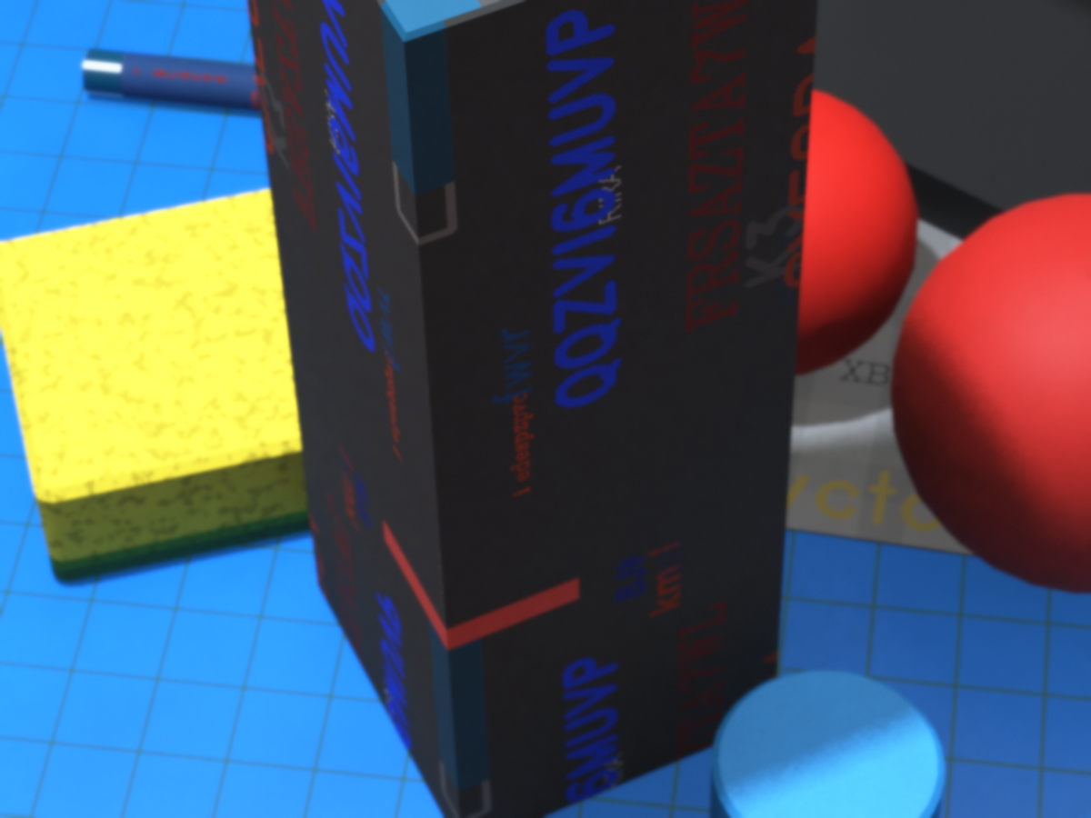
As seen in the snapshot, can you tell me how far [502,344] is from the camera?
0.520m

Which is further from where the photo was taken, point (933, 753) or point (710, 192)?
point (933, 753)

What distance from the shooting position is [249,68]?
29.51 inches

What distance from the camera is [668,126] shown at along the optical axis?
1.640 ft

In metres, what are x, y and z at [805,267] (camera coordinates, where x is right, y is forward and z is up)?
(0.052, 0.658, 0.028)

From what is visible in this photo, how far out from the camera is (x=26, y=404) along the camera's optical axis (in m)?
0.661

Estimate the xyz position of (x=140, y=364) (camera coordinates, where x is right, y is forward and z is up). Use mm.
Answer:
(-83, 667, 9)

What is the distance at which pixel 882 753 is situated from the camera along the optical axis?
0.582m

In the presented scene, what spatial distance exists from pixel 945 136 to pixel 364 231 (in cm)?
23.5

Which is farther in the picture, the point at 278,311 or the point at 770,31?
the point at 278,311

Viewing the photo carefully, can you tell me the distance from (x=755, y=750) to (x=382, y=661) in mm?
85

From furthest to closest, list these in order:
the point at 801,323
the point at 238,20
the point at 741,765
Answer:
the point at 238,20
the point at 801,323
the point at 741,765

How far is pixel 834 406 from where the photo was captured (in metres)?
0.694

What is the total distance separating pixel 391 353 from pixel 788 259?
67mm

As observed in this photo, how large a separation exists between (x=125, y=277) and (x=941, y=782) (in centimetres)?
21.0

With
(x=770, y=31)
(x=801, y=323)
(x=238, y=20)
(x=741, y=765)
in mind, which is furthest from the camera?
(x=238, y=20)

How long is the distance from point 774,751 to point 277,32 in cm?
15.7

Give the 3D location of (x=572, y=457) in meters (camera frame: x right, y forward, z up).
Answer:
(0.005, 0.550, -0.008)

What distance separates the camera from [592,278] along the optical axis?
1.699ft

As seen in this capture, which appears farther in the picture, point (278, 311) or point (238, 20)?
point (238, 20)

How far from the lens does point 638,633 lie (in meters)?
0.597

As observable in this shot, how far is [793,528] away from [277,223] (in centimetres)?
14.7

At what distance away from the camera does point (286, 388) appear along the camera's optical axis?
66.2 cm
